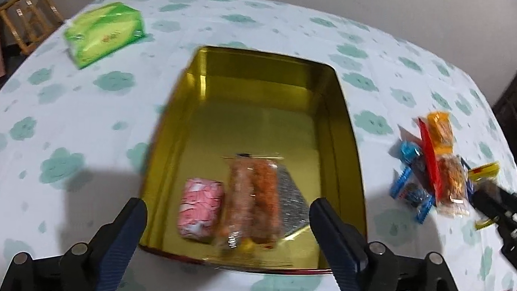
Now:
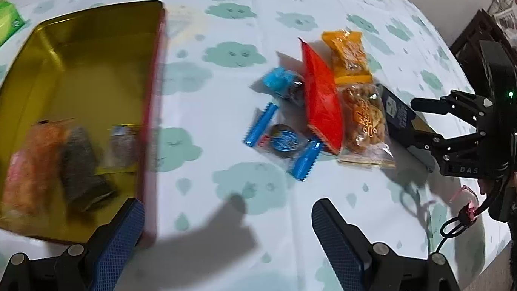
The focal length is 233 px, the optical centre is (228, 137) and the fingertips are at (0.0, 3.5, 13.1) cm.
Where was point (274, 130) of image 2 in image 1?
[409, 187]
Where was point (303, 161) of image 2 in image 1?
[423, 210]
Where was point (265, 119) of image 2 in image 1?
[403, 179]
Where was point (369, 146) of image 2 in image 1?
[455, 200]
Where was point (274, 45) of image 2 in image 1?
[395, 119]
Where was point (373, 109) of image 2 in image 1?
[459, 175]
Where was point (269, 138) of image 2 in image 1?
[406, 192]
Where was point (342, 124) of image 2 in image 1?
[442, 185]
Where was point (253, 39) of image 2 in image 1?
[382, 112]
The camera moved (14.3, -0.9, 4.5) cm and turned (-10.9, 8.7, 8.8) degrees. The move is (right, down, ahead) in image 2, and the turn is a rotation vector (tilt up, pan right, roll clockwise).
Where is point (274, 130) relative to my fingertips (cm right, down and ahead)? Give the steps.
Same point in image 1: (409, 187)
Lens distortion: too large to triangulate
Depth ≈ 19.9 cm
Right of the camera = (x − centre x) × depth / focal length = (274 − 228) × 19.9 / 233 = 3.9 cm
Down from the camera = (y − centre y) × depth / focal length = (130 − 137) × 19.9 / 233 = -0.6 cm
From the fingertips = (right, down, depth) − fingertips = (3.9, -0.6, 19.9) − (0.0, 3.5, 13.1) = (3.9, -4.1, 6.8) cm
Between the fingers? no
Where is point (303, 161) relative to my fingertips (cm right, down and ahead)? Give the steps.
Same point in image 1: (423, 210)
Lens distortion: too large to triangulate
Depth ≈ 18.9 cm
Right of the camera ≈ 6.4 cm
Down from the camera ≈ 2.0 cm
From the fingertips = (right, down, depth) − fingertips = (6.4, 2.0, 18.9) − (0.0, 3.5, 13.1) = (6.4, -1.5, 5.8) cm
Between the fingers? no
